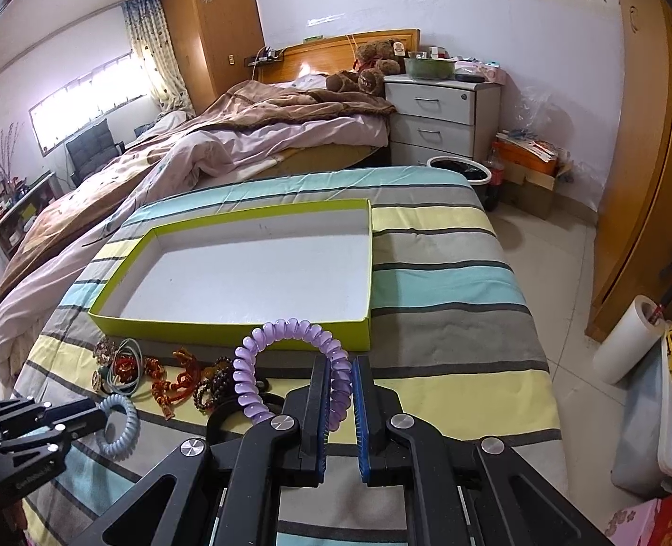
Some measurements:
Distance of the surface at (304,445) relative to the surface at (305,495)? Answer: 10 centimetres.
What depth would a depth sensor at the camera report for the surface at (484,70)? Answer: 94 centimetres.
Next, the distance between the surface at (516,198) and the surface at (218,170). Answer: 126 centimetres.
Depth of the surface at (218,170) from the viewer? Answer: 82 centimetres.
Distance of the surface at (305,495) from the lens? Answer: 13 centimetres.
Range to the surface at (516,198)? Answer: 116 centimetres.
